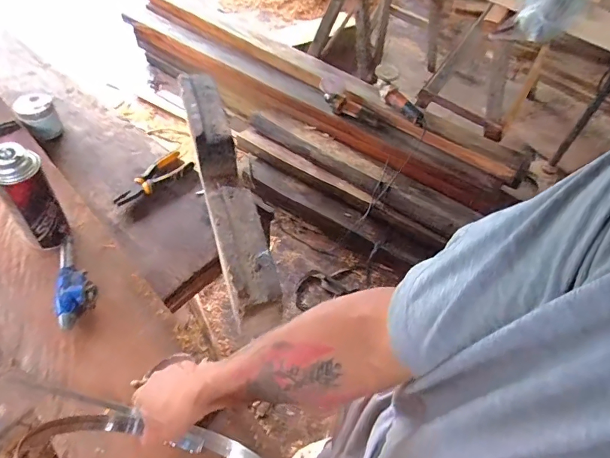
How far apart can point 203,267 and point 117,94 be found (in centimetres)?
224.7

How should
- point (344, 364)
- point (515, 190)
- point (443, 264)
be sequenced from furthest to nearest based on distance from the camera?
point (515, 190)
point (344, 364)
point (443, 264)

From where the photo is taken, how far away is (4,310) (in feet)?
2.051

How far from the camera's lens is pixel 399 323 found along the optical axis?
0.976 ft

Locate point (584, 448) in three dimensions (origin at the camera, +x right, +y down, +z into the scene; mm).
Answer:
(130, 102, 193)

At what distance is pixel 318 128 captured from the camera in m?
1.996

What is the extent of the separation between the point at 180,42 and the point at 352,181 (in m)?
1.235

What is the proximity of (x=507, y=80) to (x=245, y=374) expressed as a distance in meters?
2.656

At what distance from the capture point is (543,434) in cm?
21.5

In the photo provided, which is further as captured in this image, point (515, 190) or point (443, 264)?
point (515, 190)

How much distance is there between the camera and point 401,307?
0.301 m

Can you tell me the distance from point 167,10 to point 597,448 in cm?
263.8

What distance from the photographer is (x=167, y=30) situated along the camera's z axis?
2.202 meters

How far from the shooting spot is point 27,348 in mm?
603

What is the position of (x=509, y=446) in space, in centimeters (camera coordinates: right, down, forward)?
(11.6, 12.4, 23.7)

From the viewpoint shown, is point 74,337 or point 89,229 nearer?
point 74,337

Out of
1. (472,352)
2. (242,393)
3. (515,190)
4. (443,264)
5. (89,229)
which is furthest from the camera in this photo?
(515,190)

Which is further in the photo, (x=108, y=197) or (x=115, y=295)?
(x=108, y=197)

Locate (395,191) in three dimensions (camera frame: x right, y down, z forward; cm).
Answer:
(36.9, -15.1, 169.4)

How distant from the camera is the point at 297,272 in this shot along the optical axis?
67.94 inches

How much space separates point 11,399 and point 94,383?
0.472 ft

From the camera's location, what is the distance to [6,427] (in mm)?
594

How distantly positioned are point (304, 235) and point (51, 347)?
1.303 meters
